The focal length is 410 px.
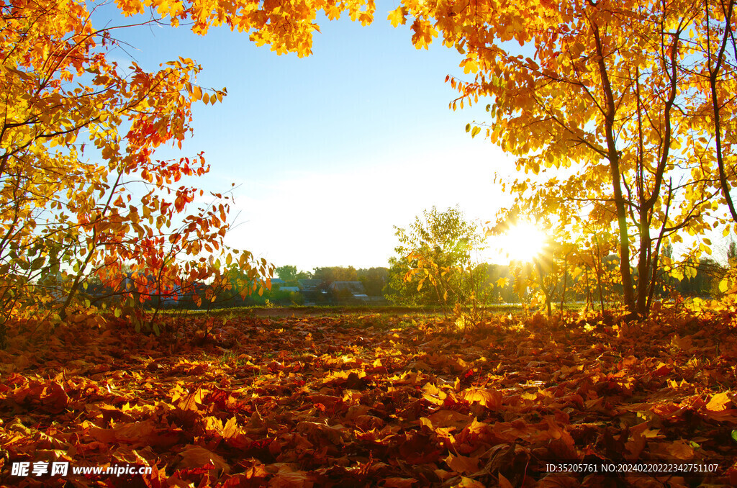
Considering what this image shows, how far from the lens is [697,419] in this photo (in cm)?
151

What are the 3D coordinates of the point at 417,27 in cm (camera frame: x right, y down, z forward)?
(36, -162, 307)

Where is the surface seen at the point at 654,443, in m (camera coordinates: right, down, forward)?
(0.96, 0.67, 1.38)

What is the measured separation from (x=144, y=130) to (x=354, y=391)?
2.88m

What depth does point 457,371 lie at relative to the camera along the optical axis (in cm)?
291

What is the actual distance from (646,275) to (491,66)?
3200 mm

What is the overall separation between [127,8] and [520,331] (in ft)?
17.2

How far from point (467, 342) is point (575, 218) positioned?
2183mm

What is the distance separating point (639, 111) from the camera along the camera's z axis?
4.67 m

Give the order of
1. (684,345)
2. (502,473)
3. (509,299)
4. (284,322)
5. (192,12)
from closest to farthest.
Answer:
(502,473) < (684,345) < (192,12) < (284,322) < (509,299)

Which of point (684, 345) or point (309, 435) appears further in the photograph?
point (684, 345)

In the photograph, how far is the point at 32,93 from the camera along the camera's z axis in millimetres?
3039

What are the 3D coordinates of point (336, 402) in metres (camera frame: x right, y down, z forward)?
(-0.16, 0.79, 2.04)

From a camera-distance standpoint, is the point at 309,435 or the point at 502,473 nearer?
the point at 502,473

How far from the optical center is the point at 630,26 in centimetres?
405

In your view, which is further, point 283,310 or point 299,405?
point 283,310

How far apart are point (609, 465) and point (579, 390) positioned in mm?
778

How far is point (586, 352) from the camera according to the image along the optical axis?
324cm

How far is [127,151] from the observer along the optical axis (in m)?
3.54

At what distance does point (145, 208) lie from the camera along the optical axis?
3.38 metres

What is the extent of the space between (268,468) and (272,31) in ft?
10.7

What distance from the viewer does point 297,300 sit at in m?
16.9

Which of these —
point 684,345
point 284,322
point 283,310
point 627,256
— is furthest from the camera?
point 283,310
